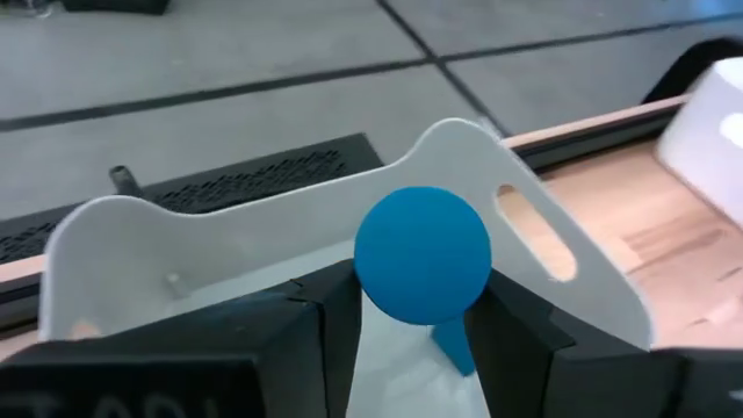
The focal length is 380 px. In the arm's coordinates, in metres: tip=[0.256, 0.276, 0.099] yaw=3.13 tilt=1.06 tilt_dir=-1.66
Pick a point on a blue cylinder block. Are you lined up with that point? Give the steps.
Blue cylinder block: at (424, 251)
Where the gripper would land if it went straight down: (410, 278)
Offset right in the image ≈ -0.004 m
Offset up in the image ≈ -0.009 m (measured in the arm's xy plane; from this camera angle, the point appears above the landing spot)
Image right, in the arm's axes = (cos(yaw), sin(yaw)) = (cos(3.13), sin(3.13)) = (-1.000, 0.012)
Image up, in the arm's axes = (-sin(yaw), cos(yaw)) = (-0.012, -1.000)
Move = offset right · image right + offset up · image up = -0.004 · (-1.000, 0.012) + (-0.009) · (-0.012, -1.000) = (0.004, 0.009) m
New position = tip + move = (0.256, 0.276) + (0.004, 0.009) = (0.260, 0.285) m
Length of the move = √(0.004² + 0.009²) = 0.010 m
Lined up (within 0.02 m)? 0.010 < 0.02, so yes
